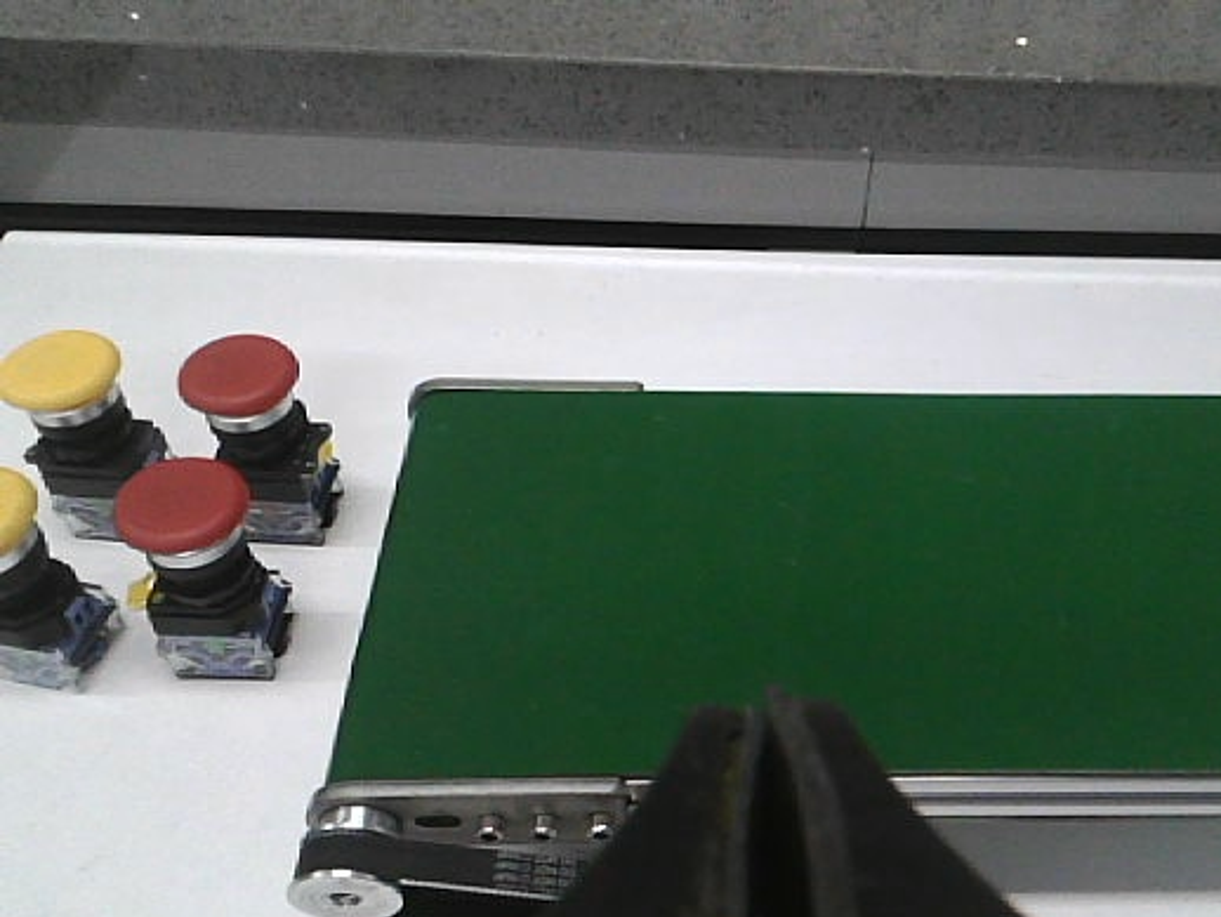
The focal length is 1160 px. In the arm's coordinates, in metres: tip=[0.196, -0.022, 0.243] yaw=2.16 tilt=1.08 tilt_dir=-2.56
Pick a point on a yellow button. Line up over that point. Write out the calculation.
Yellow button: pixel (60, 371)
Where the gripper would land: below the picture
Offset right in the picture ~ -0.222 m
Offset up in the picture ~ 0.238 m
Picture right, in the arm's axes = (cos(yaw), sin(yaw)) = (cos(2.16), sin(2.16)) = (-0.556, 0.831)
Picture up, in the arm's axes = (-sin(yaw), cos(yaw)) = (-0.831, -0.556)
Move = offset right * picture right + offset up * picture up = -0.222 * (-0.556, 0.831) + 0.238 * (-0.831, -0.556) = (-0.074, -0.317) m
New position = tip + move = (0.196, -0.022) + (-0.074, -0.317) = (0.122, -0.339) m
Length of the move = sqrt((-0.074)**2 + (-0.317)**2) = 0.326 m
Lined up before moving (within 0.02 m)? 0.326 >= 0.02, so no
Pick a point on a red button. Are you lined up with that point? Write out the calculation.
Red button: pixel (180, 505)
Where the gripper would land: below the picture
Offset right in the picture ~ -0.164 m
Offset up in the picture ~ 0.181 m
Picture right, in the arm's axes = (cos(yaw), sin(yaw)) = (cos(2.16), sin(2.16)) = (-0.556, 0.831)
Picture up, in the arm's axes = (-sin(yaw), cos(yaw)) = (-0.831, -0.556)
Move = offset right * picture right + offset up * picture up = -0.164 * (-0.556, 0.831) + 0.181 * (-0.831, -0.556) = (-0.059, -0.237) m
New position = tip + move = (0.196, -0.022) + (-0.059, -0.237) = (0.137, -0.259) m
Length of the move = sqrt((-0.059)**2 + (-0.237)**2) = 0.244 m
Lined up (within 0.02 m)? 0.244 >= 0.02, so no
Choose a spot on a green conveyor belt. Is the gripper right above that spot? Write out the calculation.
Green conveyor belt: pixel (1028, 583)
Where the gripper would land: below the picture
Offset right in the picture ~ 0.093 m
Offset up in the picture ~ 0.169 m
Picture right, in the arm's axes = (cos(yaw), sin(yaw)) = (cos(2.16), sin(2.16)) = (-0.556, 0.831)
Picture up, in the arm's axes = (-sin(yaw), cos(yaw)) = (-0.831, -0.556)
Move = offset right * picture right + offset up * picture up = 0.093 * (-0.556, 0.831) + 0.169 * (-0.831, -0.556) = (-0.192, -0.017) m
New position = tip + move = (0.196, -0.022) + (-0.192, -0.017) = (0.004, -0.039) m
Length of the move = sqrt((-0.192)**2 + (-0.017)**2) = 0.193 m
Lined up (within 0.02 m)? 0.193 >= 0.02, so no
